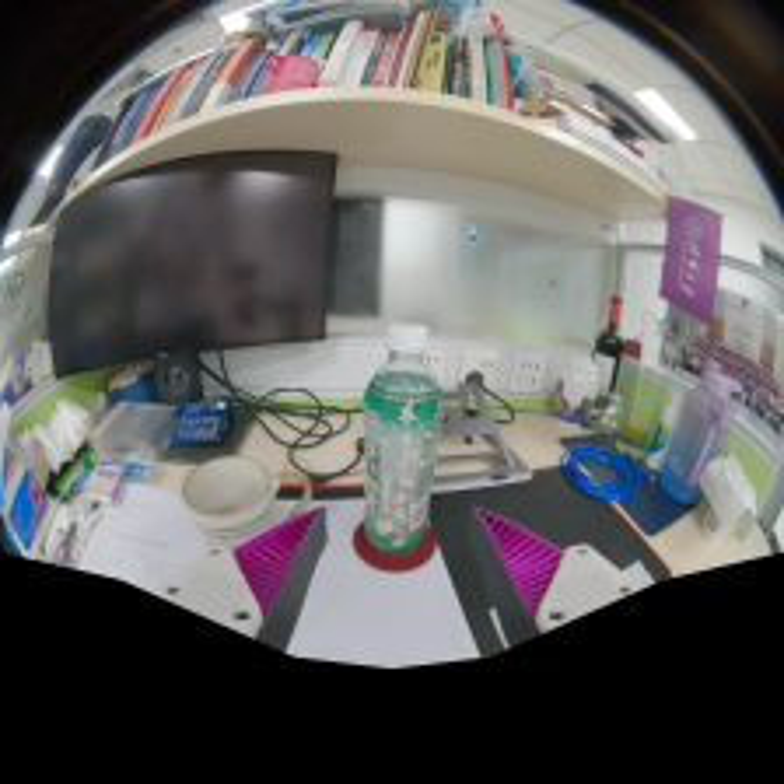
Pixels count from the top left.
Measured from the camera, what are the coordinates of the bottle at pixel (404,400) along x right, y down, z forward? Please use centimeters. (0.8, 0.7, 20.6)
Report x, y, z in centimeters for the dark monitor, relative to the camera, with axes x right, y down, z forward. (-23.4, -20.5, 36.8)
